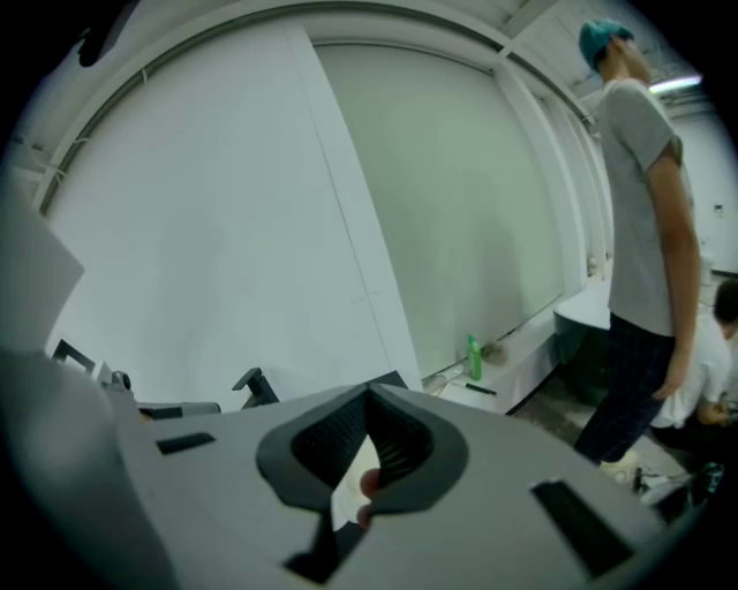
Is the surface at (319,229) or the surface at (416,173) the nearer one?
The surface at (319,229)
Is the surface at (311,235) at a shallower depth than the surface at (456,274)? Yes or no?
Yes
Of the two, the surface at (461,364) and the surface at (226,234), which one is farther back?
The surface at (461,364)
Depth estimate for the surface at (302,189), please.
Roughly 41.1cm
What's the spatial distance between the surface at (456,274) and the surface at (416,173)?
Roughly 49.8cm
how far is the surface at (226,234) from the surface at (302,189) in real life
Roughly 24.3cm
